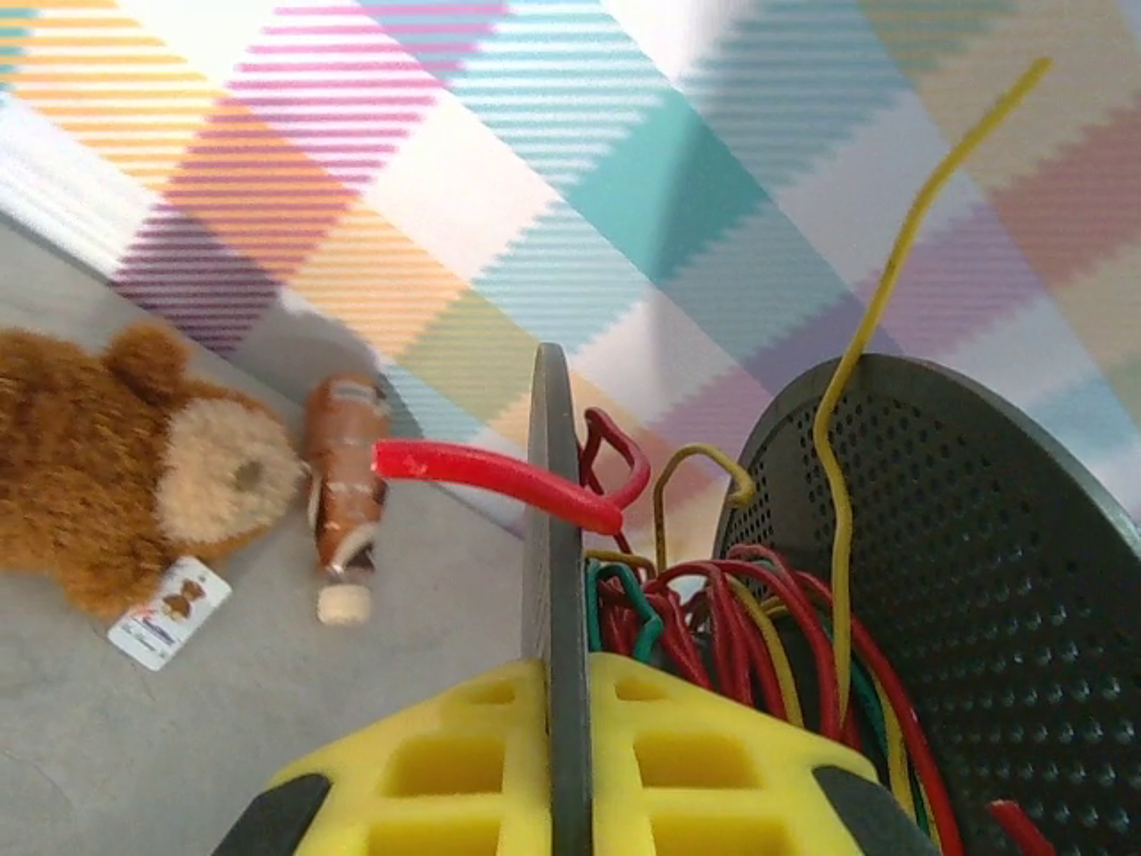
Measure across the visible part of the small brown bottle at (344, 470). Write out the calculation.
Actual size ≈ 16.7 cm
Endpoints: (340, 625), (347, 375)
Size in the image = √((347 - 340)² + (625 - 375)²) = 250 px
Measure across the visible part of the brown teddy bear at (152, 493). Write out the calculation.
Actual size ≈ 13.7 cm
Endpoints: (152, 325), (152, 592)
Size in the image = 592 - 325 = 267 px
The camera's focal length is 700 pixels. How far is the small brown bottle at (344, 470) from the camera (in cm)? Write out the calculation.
Depth = focal length × actual size / size in the image = 700 × 16.7 / 250 = 46.8 cm
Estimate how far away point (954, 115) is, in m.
0.373
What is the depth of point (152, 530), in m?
0.347
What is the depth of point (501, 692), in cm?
8.0
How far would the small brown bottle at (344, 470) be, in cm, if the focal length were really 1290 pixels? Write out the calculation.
Depth = focal length × actual size / size in the image = 1290 × 16.7 / 250 = 86.2 cm
